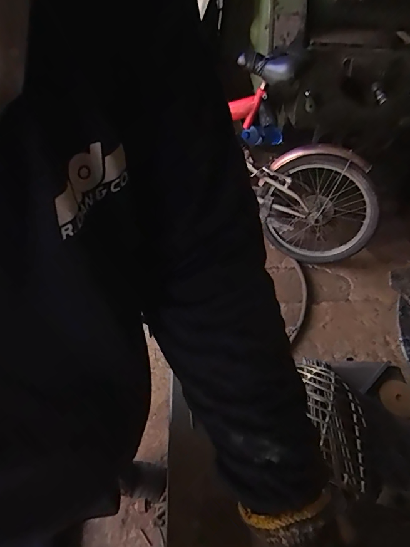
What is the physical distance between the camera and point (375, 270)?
1.631 meters

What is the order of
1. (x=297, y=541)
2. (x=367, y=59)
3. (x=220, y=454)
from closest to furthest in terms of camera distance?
(x=297, y=541), (x=220, y=454), (x=367, y=59)

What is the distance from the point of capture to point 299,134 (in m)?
1.588

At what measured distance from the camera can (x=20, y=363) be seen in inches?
8.72

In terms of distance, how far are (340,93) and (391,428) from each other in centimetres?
117.3

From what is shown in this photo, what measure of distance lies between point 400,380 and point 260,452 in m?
0.663

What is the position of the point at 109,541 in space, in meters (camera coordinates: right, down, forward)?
(-0.254, 0.717, 1.035)

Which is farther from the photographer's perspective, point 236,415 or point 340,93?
point 340,93

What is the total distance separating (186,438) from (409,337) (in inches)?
16.72

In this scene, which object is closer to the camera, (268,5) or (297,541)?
(297,541)

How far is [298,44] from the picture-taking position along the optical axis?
1319 millimetres

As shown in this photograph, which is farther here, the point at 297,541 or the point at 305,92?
the point at 305,92

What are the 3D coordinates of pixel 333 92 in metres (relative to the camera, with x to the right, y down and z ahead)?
(0.469, -0.659, 1.405)

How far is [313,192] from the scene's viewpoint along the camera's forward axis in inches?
60.14

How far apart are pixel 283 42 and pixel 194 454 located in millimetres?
1302

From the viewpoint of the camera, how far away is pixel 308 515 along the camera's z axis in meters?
0.238

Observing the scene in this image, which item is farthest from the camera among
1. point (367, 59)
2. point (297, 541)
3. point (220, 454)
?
point (367, 59)

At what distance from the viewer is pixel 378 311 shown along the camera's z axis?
5.120 ft

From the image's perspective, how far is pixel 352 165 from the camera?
1381 millimetres

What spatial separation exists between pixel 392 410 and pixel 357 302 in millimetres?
913

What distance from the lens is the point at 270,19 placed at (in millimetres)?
1314

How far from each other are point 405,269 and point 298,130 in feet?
3.779

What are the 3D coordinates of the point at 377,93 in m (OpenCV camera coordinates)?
(0.597, -0.621, 1.329)
